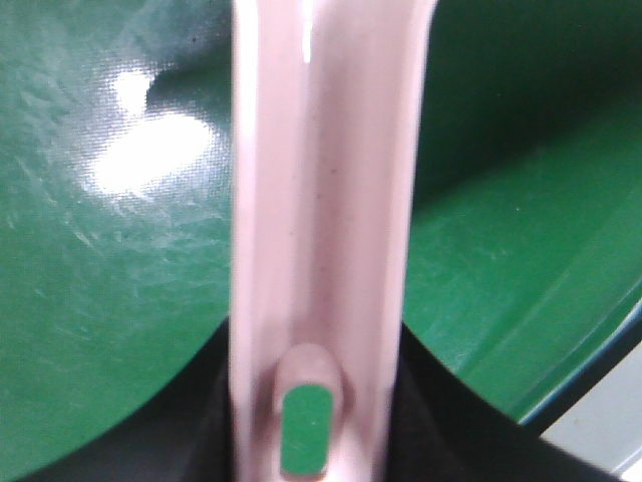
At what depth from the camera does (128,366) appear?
8.00 inches

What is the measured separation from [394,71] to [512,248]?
0.108m

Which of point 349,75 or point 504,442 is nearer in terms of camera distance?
point 504,442

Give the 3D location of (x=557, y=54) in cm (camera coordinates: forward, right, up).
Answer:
(15.2, 7.6, 5.1)

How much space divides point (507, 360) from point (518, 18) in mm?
134

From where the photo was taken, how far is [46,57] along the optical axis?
0.478ft

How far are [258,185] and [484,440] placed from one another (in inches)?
2.49

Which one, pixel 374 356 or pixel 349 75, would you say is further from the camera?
pixel 349 75

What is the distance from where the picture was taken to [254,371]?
0.290 feet

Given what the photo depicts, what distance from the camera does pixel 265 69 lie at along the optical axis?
0.332ft

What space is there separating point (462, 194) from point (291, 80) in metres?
0.087

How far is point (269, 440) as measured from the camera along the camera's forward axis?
0.105 metres

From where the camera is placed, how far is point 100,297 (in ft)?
0.613

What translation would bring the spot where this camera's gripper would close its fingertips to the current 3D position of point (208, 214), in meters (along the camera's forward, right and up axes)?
(0.052, -0.034, 0.033)

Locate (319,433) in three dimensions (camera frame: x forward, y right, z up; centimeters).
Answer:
(22.5, 0.6, -9.5)

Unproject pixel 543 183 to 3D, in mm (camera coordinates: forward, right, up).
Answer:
(169, 80, 13)

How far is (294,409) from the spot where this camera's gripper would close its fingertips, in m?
0.111

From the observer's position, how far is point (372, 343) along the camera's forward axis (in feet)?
0.313

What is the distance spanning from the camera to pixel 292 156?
0.114m

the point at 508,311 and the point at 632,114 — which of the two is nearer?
the point at 632,114

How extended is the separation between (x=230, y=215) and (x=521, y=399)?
15.2cm

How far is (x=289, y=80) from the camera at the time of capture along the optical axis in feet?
0.358

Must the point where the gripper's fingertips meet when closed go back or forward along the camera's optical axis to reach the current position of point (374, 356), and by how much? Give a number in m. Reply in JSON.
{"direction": "back", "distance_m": 0.028}

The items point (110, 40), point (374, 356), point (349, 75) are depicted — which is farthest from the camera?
point (110, 40)

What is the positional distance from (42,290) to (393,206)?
14.6 cm

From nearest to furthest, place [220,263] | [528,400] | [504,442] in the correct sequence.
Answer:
[504,442] < [220,263] < [528,400]

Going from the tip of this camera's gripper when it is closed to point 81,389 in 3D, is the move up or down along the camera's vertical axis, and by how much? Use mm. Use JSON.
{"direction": "down", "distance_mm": 39}
